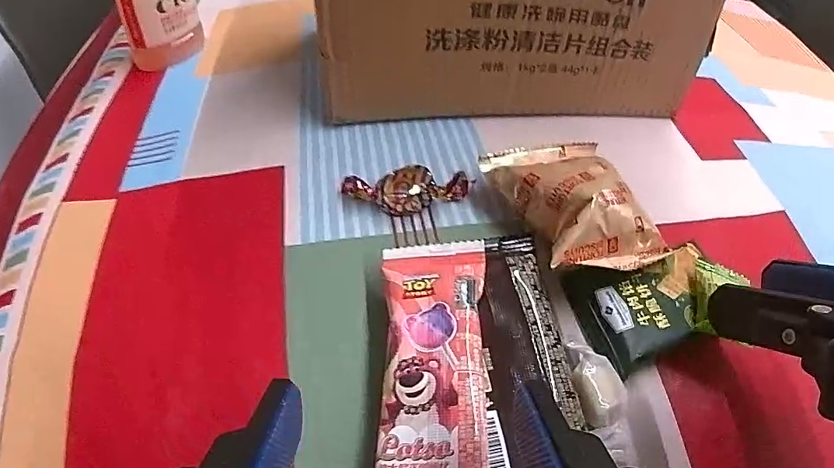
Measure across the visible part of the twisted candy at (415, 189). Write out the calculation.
Actual span: about 5.5 cm
Edges: (356, 200), (470, 179)
Apparent span = sqrt((470 - 356)^2 + (200 - 179)^2) = 116 px
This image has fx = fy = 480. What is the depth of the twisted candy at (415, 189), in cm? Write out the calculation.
Distance = focal length * actual span / apparent span = 480 * 5.5 / 116 = 22.8 cm
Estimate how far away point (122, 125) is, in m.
0.272
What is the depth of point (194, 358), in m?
0.179
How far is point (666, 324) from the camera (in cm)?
17.8
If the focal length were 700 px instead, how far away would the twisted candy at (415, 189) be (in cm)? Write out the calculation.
Distance = focal length * actual span / apparent span = 700 * 5.5 / 116 = 33.2 cm
